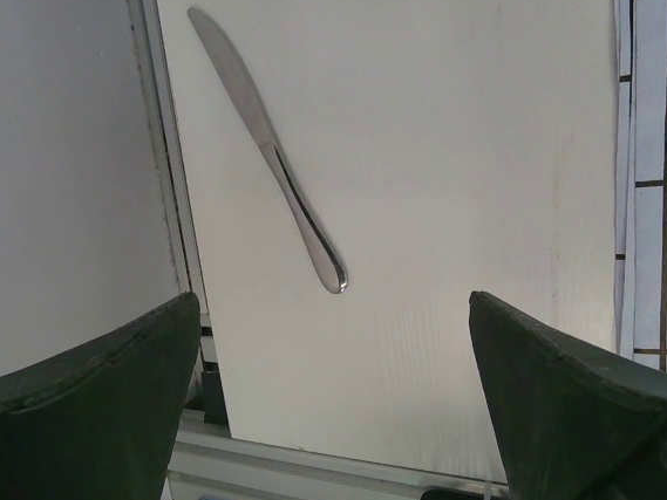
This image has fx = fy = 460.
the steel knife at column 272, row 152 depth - 0.273 meters.
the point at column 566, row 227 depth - 0.222 meters.
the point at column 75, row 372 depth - 0.084 meters.
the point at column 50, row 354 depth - 0.293 meters.
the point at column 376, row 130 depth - 0.248 meters.
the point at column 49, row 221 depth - 0.292 meters.
